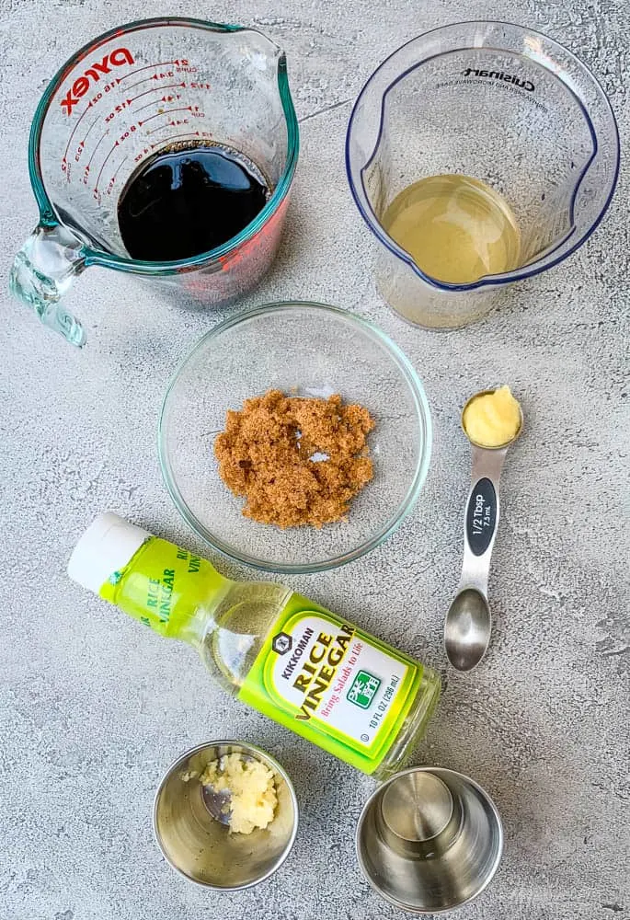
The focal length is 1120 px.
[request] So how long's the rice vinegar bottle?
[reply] Looks like 17.9 centimetres.
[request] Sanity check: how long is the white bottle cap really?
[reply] Approximately 3.6 centimetres.
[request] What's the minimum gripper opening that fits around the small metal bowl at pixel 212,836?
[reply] Probably around 6.9 centimetres.
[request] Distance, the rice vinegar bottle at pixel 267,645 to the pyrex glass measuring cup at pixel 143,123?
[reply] Best guess: 24.9 centimetres.
